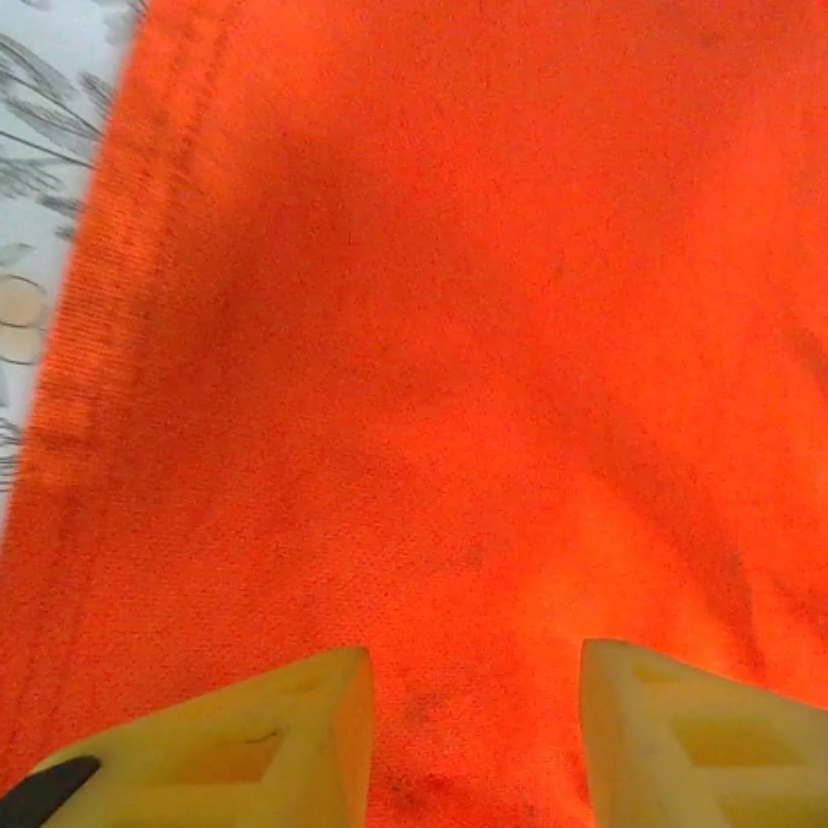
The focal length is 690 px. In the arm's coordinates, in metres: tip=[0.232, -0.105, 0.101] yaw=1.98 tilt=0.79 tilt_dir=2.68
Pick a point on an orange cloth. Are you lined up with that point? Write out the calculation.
Orange cloth: at (496, 335)
Where the gripper would land if lowered straight down: (252, 579)
Error right in the image ≈ 0.072 m
Error up in the image ≈ 0.064 m
Image right, in the arm's axes = (cos(yaw), sin(yaw)) = (cos(1.98), sin(1.98)) = (-0.398, 0.917)
Image up, in the arm's axes = (-sin(yaw), cos(yaw)) = (-0.917, -0.398)
Move = error right · image right + error up · image up = 0.072 · (-0.398, 0.917) + 0.064 · (-0.917, -0.398) = (-0.087, 0.041) m
Goal = tip + move = (0.232, -0.105) + (-0.087, 0.041) = (0.145, -0.064) m
Length of the move = √((-0.087)² + 0.041²) = 0.096 m
Lined up (within 0.02 m)? 0.096 ≥ 0.02, so no
